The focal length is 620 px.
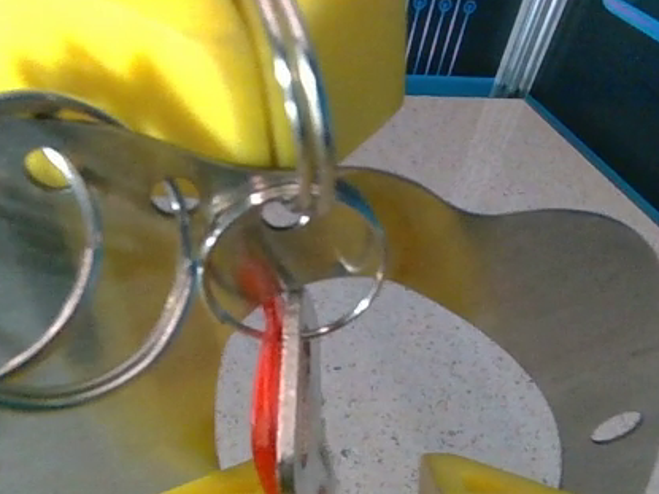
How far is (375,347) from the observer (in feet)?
1.44

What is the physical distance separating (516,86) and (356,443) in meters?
0.67

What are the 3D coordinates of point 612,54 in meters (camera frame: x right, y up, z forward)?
(0.344, 0.233, 0.742)

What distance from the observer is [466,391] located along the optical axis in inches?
16.59

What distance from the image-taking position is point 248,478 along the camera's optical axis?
0.266 feet

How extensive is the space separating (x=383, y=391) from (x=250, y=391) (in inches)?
3.44

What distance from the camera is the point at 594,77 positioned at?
0.77 m

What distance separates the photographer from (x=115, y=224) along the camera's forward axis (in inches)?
2.52

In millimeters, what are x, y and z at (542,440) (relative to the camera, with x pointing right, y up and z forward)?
(140, -127, 401)

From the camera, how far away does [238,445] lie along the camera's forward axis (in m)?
0.36

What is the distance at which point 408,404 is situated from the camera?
1.327 ft

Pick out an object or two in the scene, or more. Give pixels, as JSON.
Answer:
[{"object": "smaller ring", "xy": [292, 254]}, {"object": "red key", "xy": [272, 405]}, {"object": "keyring", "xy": [289, 72]}]

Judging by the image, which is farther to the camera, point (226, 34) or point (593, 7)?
point (593, 7)

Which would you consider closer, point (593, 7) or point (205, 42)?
point (205, 42)

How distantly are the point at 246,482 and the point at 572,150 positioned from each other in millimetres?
744

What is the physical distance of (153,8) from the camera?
49 millimetres

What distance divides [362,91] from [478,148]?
665mm

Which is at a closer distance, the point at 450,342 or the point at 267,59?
the point at 267,59
